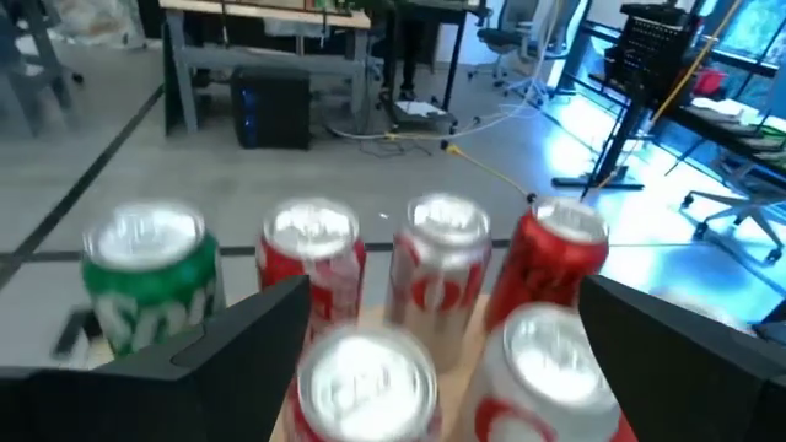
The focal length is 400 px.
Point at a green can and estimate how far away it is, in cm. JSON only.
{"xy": [151, 264], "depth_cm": 19.9}
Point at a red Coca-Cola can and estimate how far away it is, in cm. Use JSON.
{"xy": [312, 246], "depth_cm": 22.4}
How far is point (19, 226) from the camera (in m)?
1.77
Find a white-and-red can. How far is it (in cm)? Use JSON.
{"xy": [538, 399], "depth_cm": 16.4}
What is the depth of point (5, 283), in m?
1.49
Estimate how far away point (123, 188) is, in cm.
209.1
